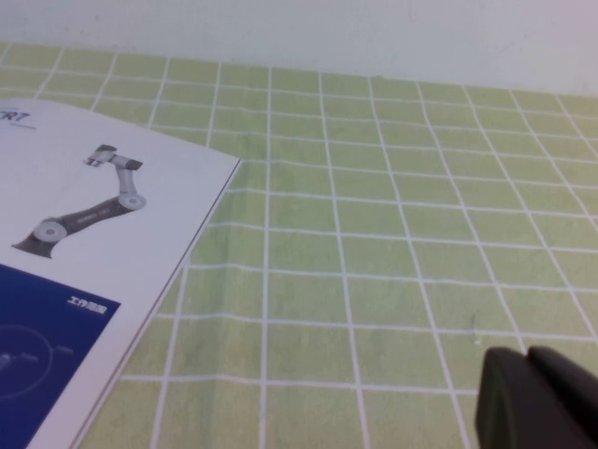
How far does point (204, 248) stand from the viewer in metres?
0.347

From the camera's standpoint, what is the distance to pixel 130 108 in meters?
0.461

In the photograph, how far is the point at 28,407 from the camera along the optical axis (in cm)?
25.3

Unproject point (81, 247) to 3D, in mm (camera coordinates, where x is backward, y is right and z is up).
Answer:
(-331, -125, -6)

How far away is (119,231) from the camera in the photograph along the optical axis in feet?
1.136

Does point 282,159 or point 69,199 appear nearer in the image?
point 69,199

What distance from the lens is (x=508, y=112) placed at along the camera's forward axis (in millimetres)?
546

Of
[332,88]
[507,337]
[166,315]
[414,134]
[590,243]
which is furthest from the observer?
[332,88]

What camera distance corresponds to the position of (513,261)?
14.92 inches

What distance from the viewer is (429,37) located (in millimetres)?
543

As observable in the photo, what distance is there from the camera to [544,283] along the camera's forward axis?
1.202 feet

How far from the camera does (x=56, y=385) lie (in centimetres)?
26.3

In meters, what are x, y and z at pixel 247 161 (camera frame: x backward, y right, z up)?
(-0.425, -0.038, 0.057)

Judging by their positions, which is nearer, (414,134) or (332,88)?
(414,134)

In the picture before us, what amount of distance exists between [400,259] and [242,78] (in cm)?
25.8

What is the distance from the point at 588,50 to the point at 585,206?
0.206 m

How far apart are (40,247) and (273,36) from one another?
0.312 m

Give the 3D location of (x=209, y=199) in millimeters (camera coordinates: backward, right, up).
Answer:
(-384, -59, 25)

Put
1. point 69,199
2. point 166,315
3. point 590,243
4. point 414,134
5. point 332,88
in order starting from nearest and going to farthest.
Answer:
point 166,315
point 69,199
point 590,243
point 414,134
point 332,88

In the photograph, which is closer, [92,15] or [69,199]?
[69,199]

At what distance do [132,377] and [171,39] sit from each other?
0.365 metres

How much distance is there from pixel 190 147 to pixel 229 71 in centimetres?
13.8

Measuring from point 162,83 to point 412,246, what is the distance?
0.270 m
